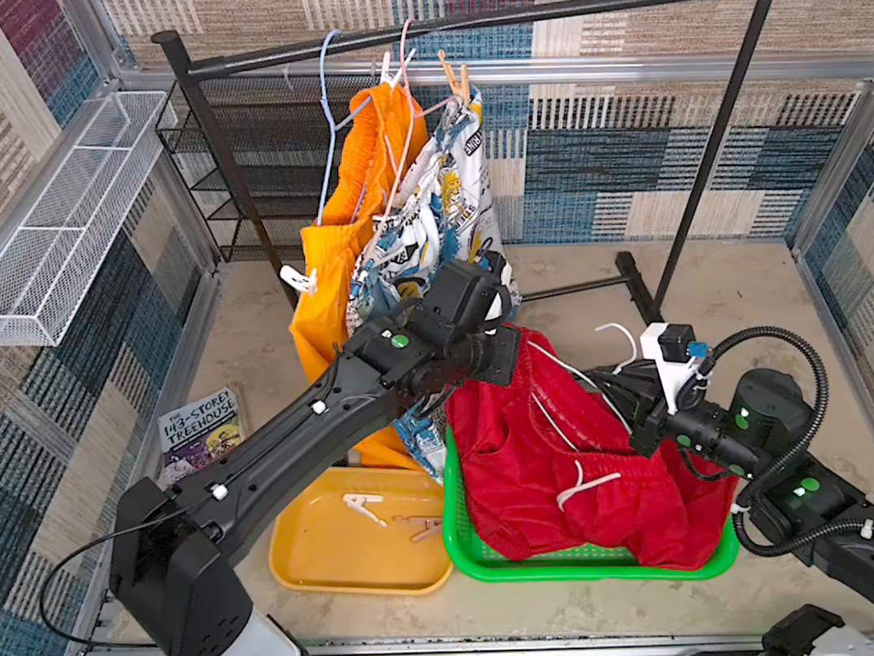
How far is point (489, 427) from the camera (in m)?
0.807
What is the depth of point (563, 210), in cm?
121.4
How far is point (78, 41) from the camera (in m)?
0.886
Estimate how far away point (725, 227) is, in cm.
124.7
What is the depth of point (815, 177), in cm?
115.9
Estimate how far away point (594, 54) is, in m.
0.960
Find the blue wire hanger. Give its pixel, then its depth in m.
(335, 127), 0.654 m
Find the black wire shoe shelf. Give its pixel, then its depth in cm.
(265, 120), 104.3 cm
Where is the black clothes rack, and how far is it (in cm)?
(192, 62), 58.7 cm
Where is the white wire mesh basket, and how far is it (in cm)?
(34, 288), 72.1 cm
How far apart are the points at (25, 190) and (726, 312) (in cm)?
108.5
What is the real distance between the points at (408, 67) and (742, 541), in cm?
66.1
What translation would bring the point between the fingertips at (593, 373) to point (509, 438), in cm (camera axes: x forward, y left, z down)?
7.8, 9.6, 9.3
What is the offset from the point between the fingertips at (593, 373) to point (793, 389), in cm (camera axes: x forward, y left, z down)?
-15.3, -15.8, -0.1
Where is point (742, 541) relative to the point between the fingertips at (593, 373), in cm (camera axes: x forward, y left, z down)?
-14.4, -11.5, 14.4
